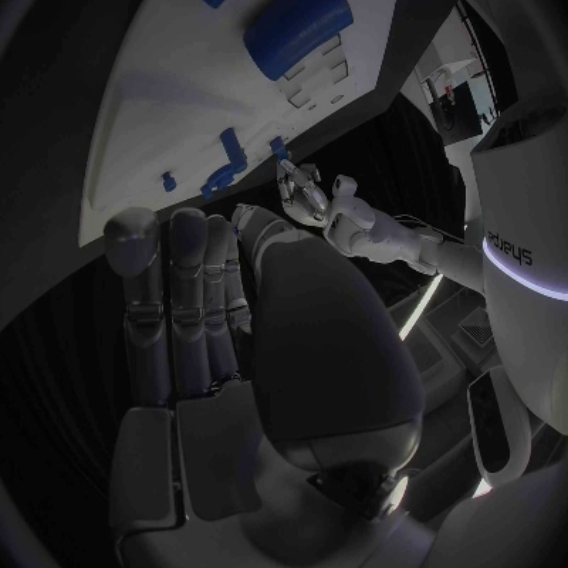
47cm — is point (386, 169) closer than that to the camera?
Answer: no
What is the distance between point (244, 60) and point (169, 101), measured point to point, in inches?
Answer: approx 2in
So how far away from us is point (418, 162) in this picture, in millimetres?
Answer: Depth: 1127mm.
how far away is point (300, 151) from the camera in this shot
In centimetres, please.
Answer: About 55cm from the camera.
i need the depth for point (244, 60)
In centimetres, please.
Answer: Its depth is about 10cm.
